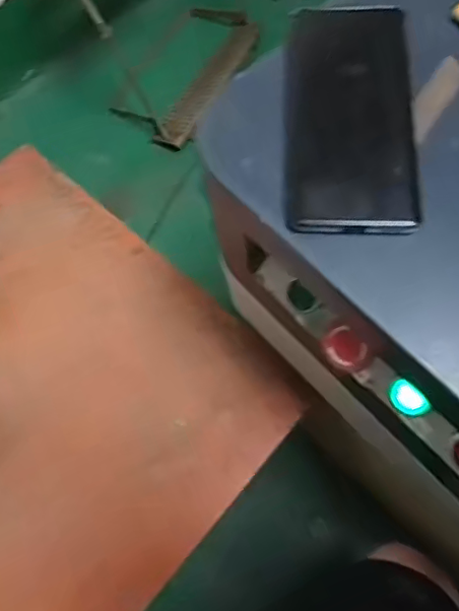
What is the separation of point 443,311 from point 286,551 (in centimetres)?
67.9

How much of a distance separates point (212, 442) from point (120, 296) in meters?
0.190

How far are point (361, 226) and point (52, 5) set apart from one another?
135.8cm

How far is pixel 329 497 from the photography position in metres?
1.100

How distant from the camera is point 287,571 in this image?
107.2cm

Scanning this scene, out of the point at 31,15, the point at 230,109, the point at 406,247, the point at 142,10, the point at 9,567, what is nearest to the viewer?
the point at 230,109

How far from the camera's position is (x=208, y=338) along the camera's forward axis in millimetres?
654

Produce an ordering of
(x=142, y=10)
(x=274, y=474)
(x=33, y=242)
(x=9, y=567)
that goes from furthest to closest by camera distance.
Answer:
(x=142, y=10) > (x=274, y=474) > (x=33, y=242) > (x=9, y=567)

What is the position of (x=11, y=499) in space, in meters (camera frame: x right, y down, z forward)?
(-0.233, 0.203, 0.635)

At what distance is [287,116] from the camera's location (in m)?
0.365

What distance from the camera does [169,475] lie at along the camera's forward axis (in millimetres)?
628

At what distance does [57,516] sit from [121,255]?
0.287 m

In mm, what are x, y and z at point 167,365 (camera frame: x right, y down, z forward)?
(-70, 64, 651)

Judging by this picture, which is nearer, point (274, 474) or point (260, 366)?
point (260, 366)

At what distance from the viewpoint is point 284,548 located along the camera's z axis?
108.1 cm

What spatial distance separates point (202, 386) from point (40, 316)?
205 millimetres

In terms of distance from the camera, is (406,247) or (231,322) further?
(231,322)

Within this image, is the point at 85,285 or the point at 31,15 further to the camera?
the point at 31,15

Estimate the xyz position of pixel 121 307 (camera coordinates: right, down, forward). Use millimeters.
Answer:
(-124, -1, 659)

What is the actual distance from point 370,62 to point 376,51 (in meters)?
0.011

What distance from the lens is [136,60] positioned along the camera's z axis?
1609 mm

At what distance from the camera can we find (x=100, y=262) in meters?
0.672

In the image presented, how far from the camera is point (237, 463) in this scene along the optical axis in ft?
2.056
